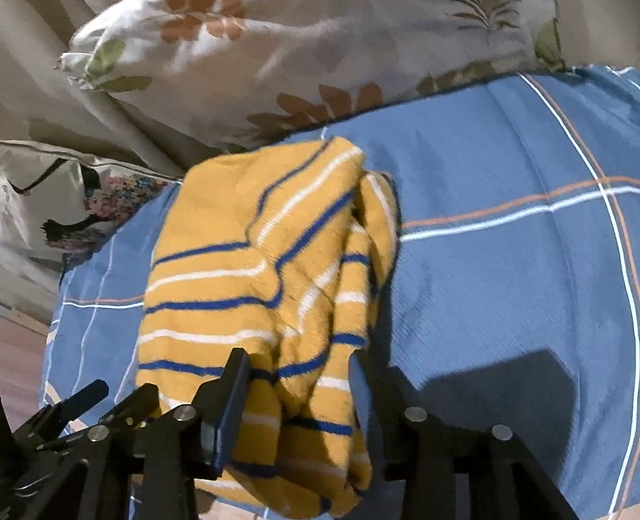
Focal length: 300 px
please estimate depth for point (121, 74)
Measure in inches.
8.0
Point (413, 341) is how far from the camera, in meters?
0.156
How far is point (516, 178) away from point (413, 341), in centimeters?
13.0
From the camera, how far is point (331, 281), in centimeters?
14.5
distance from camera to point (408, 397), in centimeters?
14.3
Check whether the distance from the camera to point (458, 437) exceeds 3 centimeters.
yes
